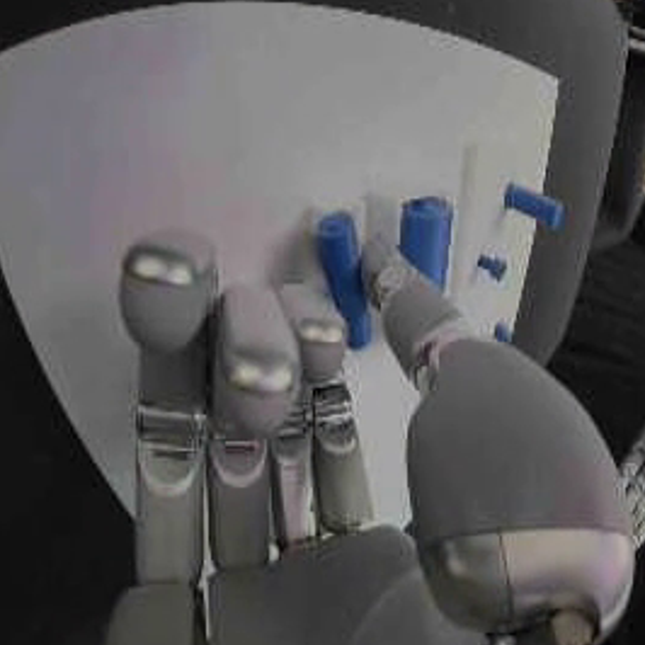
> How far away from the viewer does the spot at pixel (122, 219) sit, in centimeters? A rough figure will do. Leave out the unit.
9
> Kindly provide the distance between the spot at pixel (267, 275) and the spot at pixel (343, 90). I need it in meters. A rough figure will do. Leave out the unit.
0.07
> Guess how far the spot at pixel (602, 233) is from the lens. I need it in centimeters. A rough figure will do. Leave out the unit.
100
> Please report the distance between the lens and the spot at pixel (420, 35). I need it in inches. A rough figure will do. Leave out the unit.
5
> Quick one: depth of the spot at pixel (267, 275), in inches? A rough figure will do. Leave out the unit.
5
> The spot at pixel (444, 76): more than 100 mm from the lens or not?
Yes.
